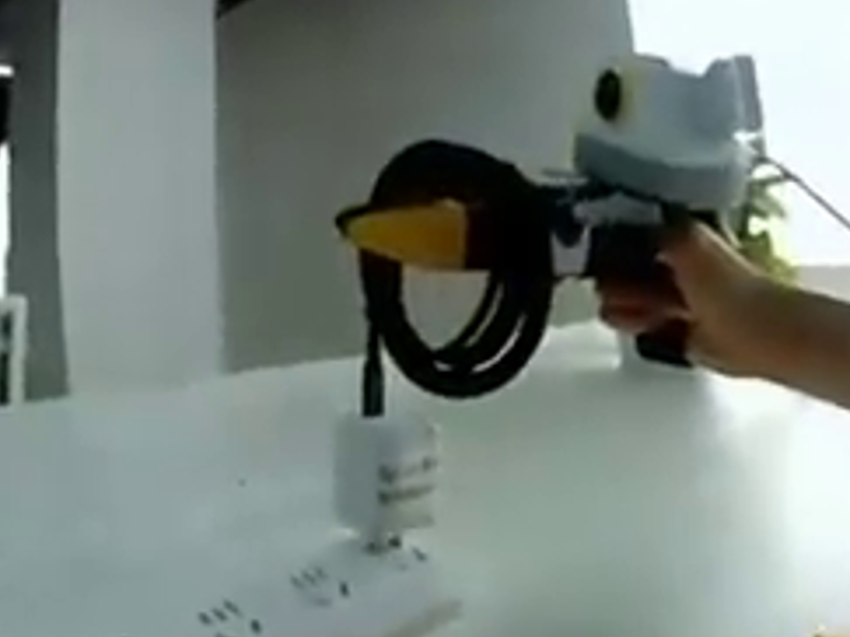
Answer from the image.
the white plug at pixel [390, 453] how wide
Approximately 4.1 cm
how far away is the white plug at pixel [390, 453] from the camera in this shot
Approximately 29.5 cm
